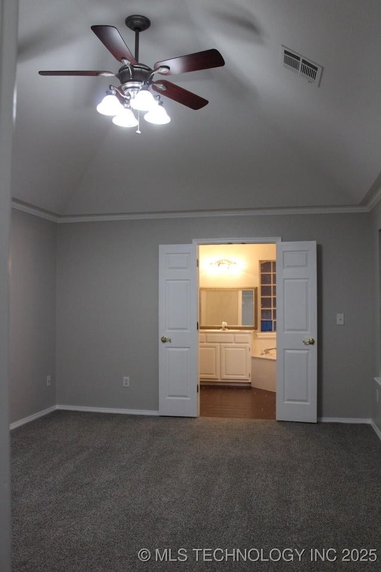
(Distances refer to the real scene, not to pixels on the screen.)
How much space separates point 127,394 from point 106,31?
171 inches

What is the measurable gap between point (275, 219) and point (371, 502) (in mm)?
3273

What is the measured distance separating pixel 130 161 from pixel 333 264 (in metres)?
2.65

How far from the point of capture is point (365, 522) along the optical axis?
9.15 ft

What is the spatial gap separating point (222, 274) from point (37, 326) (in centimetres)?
376

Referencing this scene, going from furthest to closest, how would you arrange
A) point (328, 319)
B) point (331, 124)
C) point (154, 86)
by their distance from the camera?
point (328, 319) > point (331, 124) > point (154, 86)

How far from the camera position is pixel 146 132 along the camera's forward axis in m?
4.49

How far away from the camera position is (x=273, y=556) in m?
2.42

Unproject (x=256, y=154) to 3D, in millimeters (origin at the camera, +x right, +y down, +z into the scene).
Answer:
(714, -1413, 4664)

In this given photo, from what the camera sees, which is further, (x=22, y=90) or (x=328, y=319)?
(x=328, y=319)

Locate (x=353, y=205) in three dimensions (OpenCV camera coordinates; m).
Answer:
(1.91, -0.94, 5.09)

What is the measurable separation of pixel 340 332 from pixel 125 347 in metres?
2.66

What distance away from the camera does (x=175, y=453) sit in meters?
4.08

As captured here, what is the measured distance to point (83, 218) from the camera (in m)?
5.70

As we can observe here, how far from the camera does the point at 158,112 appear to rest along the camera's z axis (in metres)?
2.72

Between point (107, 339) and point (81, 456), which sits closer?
point (81, 456)

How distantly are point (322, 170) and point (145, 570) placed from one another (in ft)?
13.4

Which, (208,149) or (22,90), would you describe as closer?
(22,90)

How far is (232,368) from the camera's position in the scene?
741 cm

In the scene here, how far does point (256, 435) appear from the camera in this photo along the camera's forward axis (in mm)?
4605

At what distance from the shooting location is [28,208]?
514 centimetres

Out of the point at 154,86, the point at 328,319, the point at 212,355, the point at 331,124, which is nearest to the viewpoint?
the point at 154,86

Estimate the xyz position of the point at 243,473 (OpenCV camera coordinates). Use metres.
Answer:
(0.44, 1.55, 3.59)
